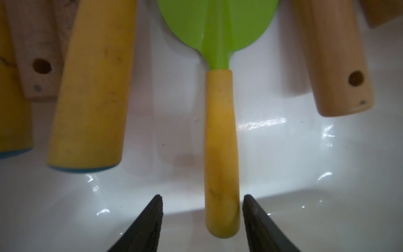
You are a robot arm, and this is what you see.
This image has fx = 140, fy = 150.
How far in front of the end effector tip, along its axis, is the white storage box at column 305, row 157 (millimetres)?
Still 27 millimetres.
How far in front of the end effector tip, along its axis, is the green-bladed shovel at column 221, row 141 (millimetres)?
Still 8 millimetres.
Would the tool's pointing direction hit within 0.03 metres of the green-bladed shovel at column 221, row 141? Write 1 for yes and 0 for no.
0
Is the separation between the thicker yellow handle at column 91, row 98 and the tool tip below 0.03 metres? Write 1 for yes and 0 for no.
0
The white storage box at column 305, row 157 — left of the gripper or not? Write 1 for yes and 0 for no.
0
